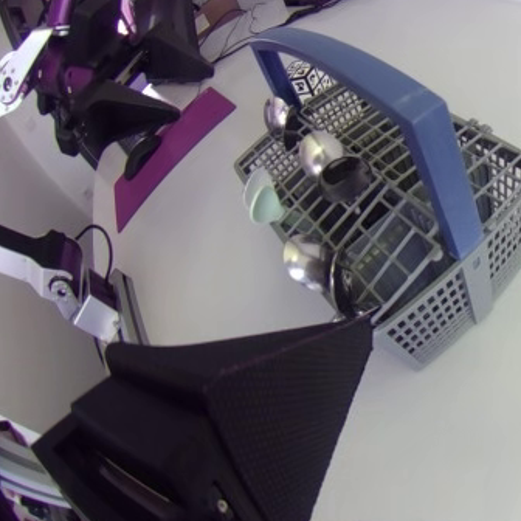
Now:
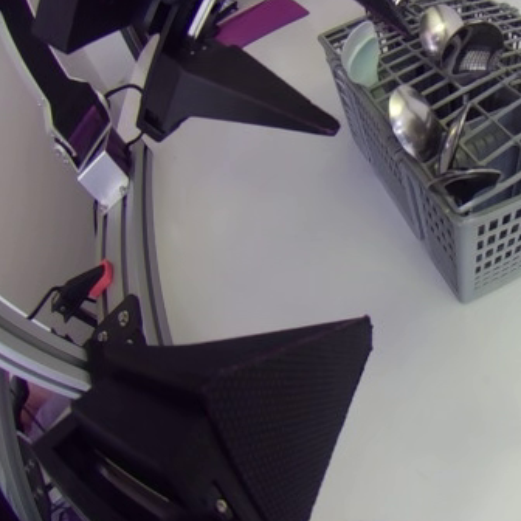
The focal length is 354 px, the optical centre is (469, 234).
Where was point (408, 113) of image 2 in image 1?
[304, 258]
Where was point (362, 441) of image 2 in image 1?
[367, 497]
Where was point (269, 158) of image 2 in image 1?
[232, 270]
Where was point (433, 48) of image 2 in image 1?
[318, 172]
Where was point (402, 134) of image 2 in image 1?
[304, 277]
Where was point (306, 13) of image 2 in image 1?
[233, 107]
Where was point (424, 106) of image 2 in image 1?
[315, 245]
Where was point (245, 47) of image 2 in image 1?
[187, 155]
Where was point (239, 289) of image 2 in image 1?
hidden
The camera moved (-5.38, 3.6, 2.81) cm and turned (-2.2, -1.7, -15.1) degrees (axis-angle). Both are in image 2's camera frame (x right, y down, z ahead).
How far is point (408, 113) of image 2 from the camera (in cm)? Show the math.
Same point in image 1: (304, 258)
Lens distortion: too large to triangulate
Estimated depth ≈ 14.5 cm
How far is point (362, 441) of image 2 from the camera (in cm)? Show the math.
Same point in image 1: (367, 497)
Lens distortion: too large to triangulate
Estimated depth ≈ 19.9 cm
